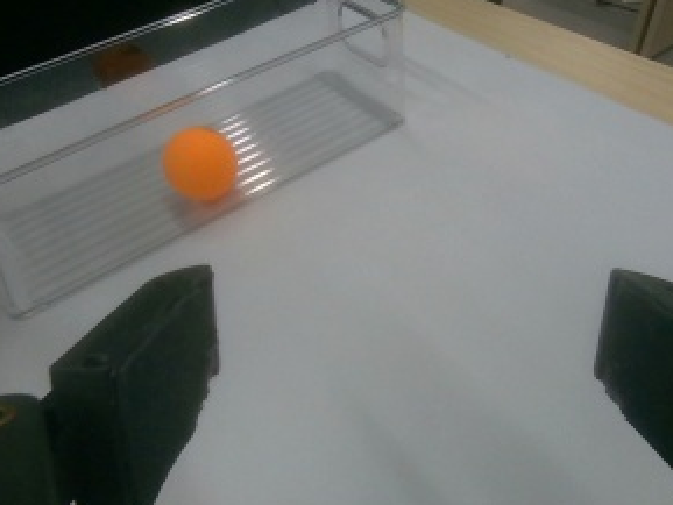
### Can you tell how far the spot at pixel (392, 471) is from the camera?
18.4 centimetres.

### What's the spatial distance between the spot at pixel (17, 87) and the white table sheet at (520, 212)?
28.1 centimetres.

### Would you say the spot at pixel (73, 231) or the spot at pixel (487, 345) is farther from the camera?
The spot at pixel (73, 231).

### Which one is closer to the lens, the small orange ball at (199, 164) or the spot at pixel (513, 329), in this image?
The spot at pixel (513, 329).

### Which of the white table sheet at (520, 212) and the spot at pixel (427, 431) is the camera farther from?
The white table sheet at (520, 212).

